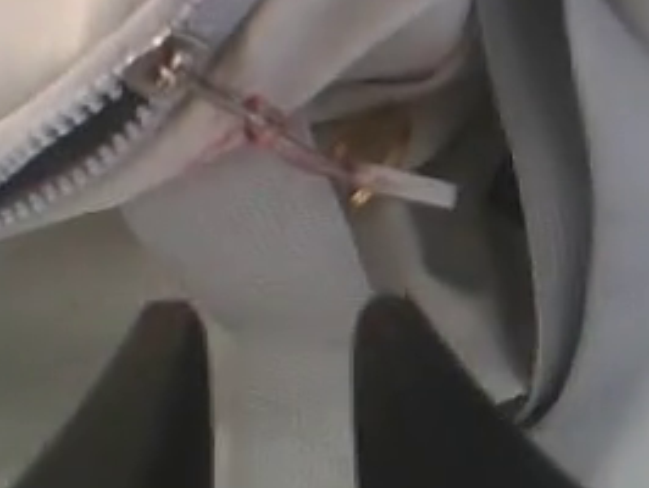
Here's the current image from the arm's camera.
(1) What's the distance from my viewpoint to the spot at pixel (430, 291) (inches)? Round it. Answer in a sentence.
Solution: Its depth is about 9 in.
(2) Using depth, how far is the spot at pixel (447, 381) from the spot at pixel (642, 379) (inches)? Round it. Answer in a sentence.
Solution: My estimate is 6 in.
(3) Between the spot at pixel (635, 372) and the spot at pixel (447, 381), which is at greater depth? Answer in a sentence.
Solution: That would be the spot at pixel (635, 372).
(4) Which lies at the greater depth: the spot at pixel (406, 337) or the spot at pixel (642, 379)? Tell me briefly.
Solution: The spot at pixel (642, 379).
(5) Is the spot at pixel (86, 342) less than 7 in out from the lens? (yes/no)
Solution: No.
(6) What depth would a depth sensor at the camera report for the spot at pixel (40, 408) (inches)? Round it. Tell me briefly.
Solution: Approximately 10 in.
